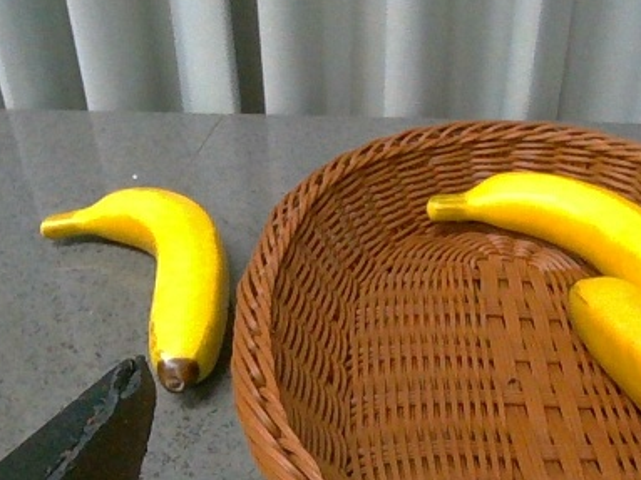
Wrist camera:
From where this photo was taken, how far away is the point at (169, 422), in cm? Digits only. 30.6
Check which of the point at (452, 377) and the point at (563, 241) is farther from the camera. point at (563, 241)
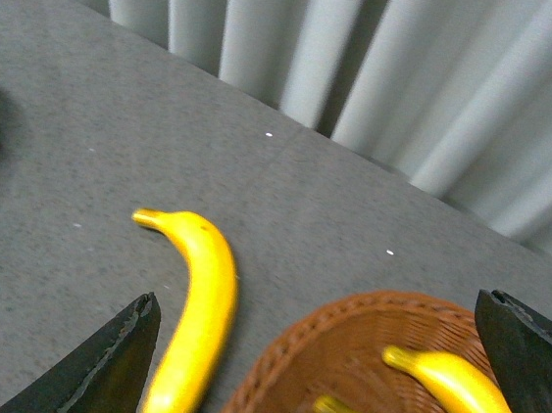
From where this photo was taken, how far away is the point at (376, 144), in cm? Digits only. 50.1
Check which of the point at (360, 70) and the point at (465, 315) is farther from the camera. point at (360, 70)
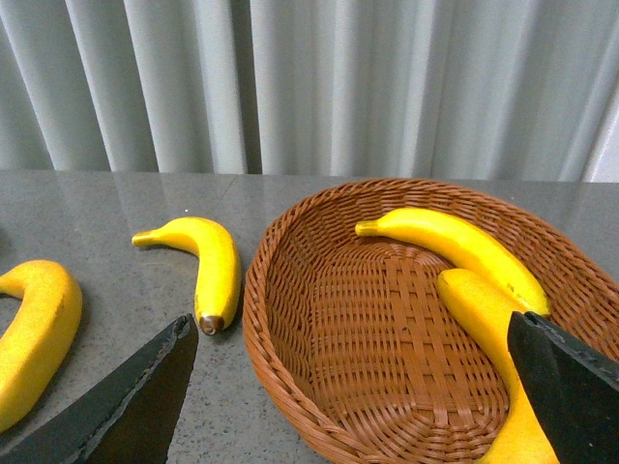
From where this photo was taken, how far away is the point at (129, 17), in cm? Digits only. 52.9
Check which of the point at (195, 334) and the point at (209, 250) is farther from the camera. point at (209, 250)
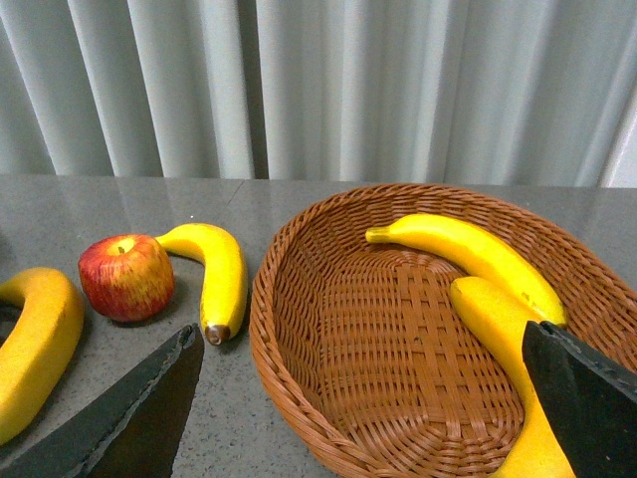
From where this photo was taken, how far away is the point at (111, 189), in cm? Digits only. 59.8
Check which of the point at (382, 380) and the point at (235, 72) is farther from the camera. point at (235, 72)
